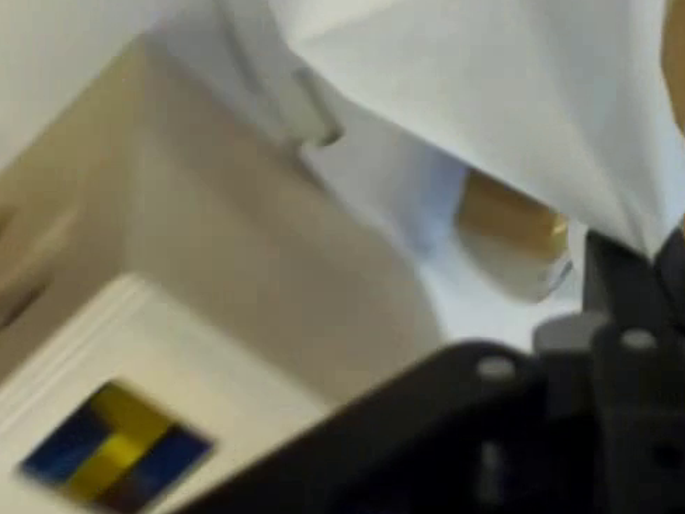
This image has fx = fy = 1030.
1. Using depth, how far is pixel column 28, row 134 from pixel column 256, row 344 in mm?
About 143 millimetres apart.
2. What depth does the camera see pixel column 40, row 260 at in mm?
Maybe 271 millimetres.
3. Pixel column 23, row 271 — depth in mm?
About 274 millimetres from the camera.
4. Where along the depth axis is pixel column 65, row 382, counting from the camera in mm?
Estimated at 243 millimetres.
